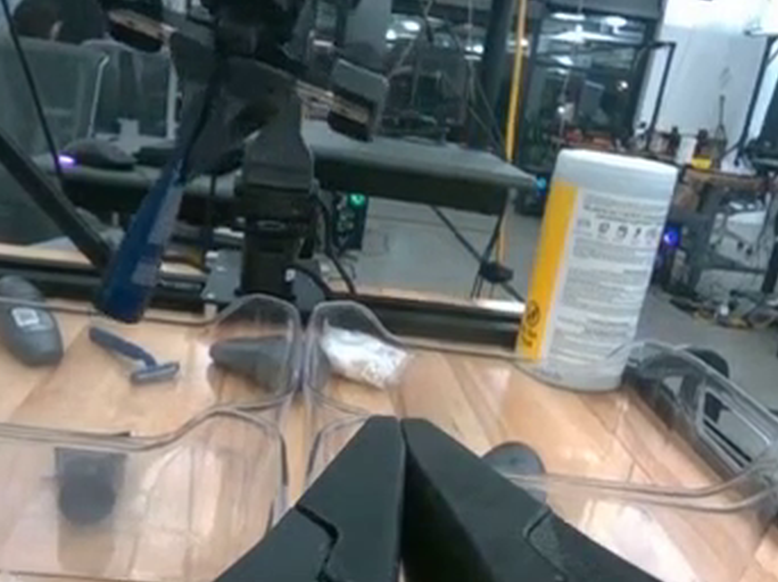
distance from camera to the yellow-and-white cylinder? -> 64.1 centimeters
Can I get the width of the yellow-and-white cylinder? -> 9.9 centimeters
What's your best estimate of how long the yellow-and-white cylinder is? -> 21.2 centimeters
